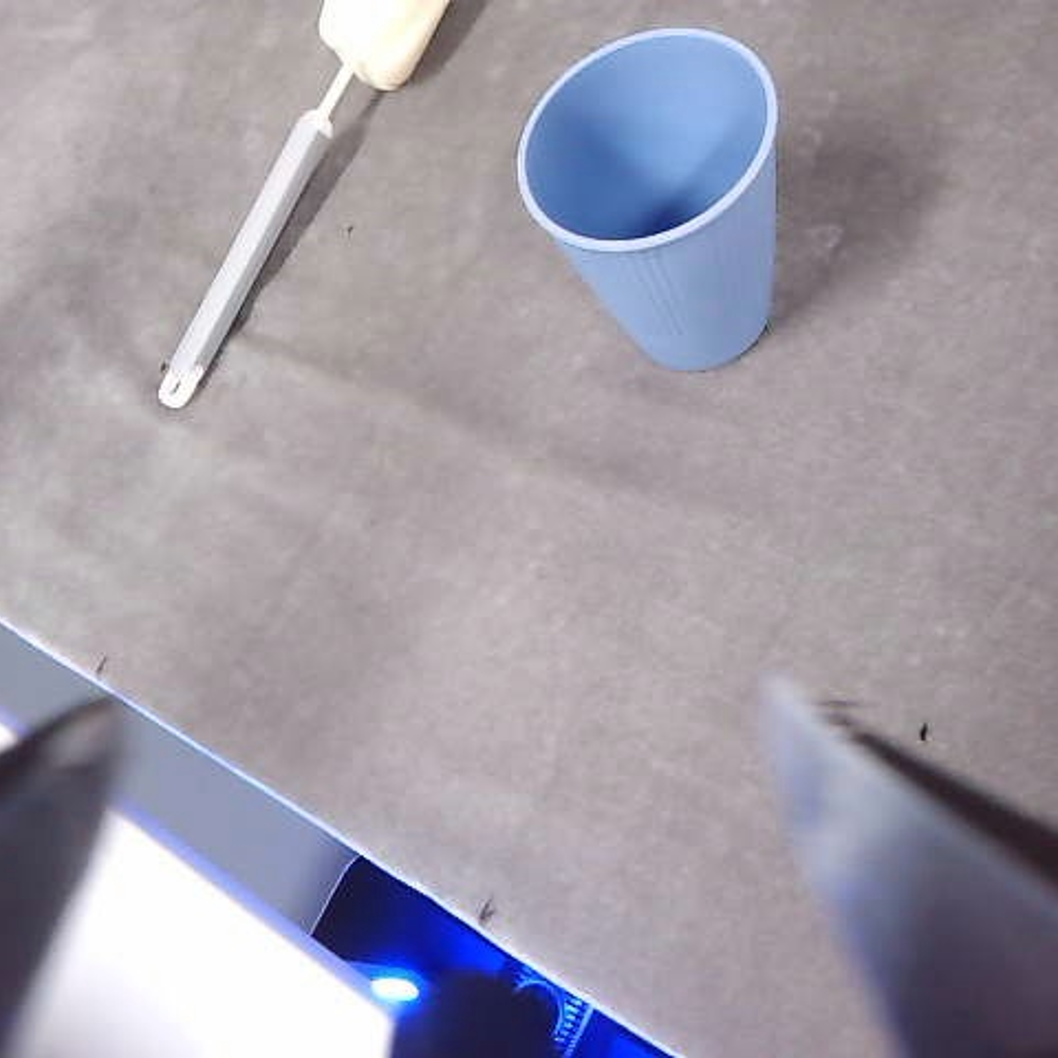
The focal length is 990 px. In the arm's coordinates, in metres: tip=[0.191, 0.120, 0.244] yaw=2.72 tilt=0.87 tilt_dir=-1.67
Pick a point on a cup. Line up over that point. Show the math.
Cup: at (649, 144)
Spot straight below the gripper: (700, 886)
Gap right in the image: about 0.017 m (measured parallel to the ground, though from here the point appears left of the landing spot)
Gap up in the image: about 0.252 m
Image right, in the arm's axes = (cos(yaw), sin(yaw)) = (cos(2.72), sin(2.72)) = (-0.912, 0.409)
Image up, in the arm's axes = (-sin(yaw), cos(yaw)) = (-0.409, -0.912)
Move = gap right * image right + gap up * image up = 0.017 * (-0.912, 0.409) + 0.252 * (-0.409, -0.912) = (-0.119, -0.223) m
New position = tip + move = (0.191, 0.120) + (-0.119, -0.223) = (0.072, -0.103) m
Length of the move = sqrt((-0.119)^2 + (-0.223)^2) = 0.253 m
Lined up to begin with (within 0.02 m)? 0.253 >= 0.02, so no
